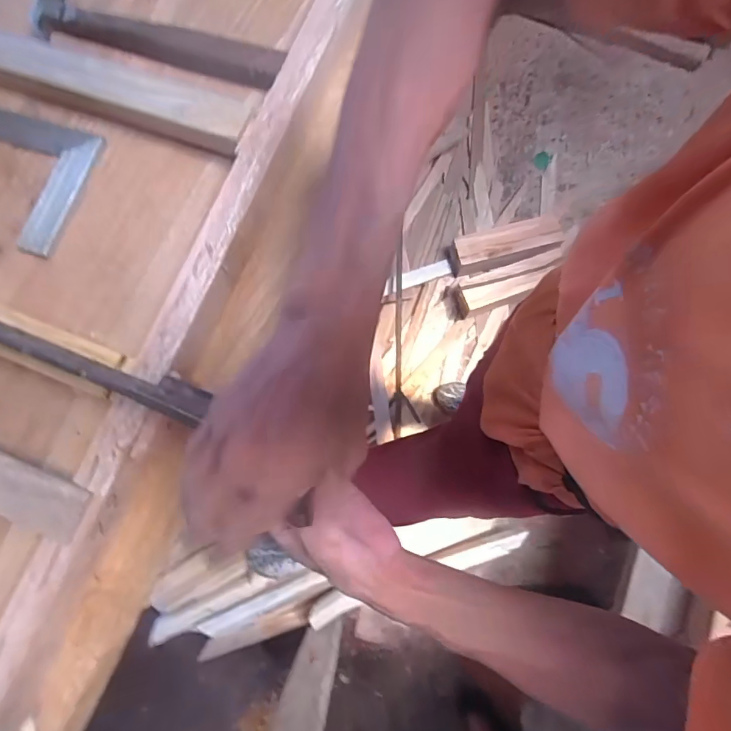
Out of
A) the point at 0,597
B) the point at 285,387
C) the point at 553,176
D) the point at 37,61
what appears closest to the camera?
the point at 285,387

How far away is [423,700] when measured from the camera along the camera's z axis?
1.367 meters

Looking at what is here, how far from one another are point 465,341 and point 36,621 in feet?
4.492

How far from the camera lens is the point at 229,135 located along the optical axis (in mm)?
473

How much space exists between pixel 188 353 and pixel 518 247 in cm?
132.0

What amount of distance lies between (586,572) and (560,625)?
1282 mm

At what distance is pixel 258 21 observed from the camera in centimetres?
55.8

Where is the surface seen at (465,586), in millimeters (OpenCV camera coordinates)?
(83, 185, 374)

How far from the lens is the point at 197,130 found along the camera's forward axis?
0.480m

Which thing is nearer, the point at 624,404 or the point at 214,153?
the point at 624,404

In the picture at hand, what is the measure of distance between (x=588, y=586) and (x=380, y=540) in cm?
134.5

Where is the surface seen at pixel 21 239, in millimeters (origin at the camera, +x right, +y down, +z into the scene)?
(-381, -140, 496)

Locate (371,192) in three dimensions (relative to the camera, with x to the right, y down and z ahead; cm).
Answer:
(0.3, -9.6, 24.8)

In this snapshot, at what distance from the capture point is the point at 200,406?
0.379m

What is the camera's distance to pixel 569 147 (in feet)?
5.707

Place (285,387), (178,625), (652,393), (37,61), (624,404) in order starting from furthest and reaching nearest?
(178,625), (37,61), (624,404), (652,393), (285,387)

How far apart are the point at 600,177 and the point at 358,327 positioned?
1835mm

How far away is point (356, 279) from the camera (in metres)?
0.248

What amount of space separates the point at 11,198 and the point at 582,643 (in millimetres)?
723

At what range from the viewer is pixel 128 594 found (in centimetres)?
42.4

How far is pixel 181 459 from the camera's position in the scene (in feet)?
1.459

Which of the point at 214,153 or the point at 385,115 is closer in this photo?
the point at 385,115

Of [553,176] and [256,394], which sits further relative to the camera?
[553,176]
